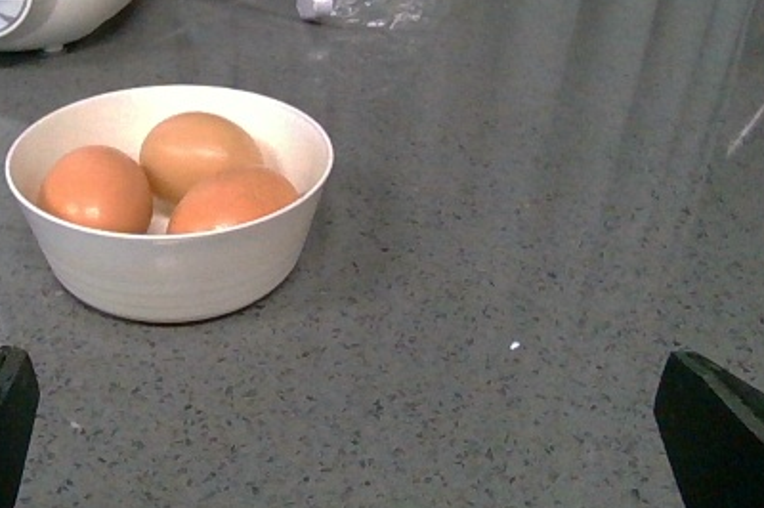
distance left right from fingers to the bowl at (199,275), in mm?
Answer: Left by 31 mm
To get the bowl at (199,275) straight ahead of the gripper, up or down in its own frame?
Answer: Down
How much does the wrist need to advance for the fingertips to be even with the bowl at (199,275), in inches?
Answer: Approx. 4.9 in
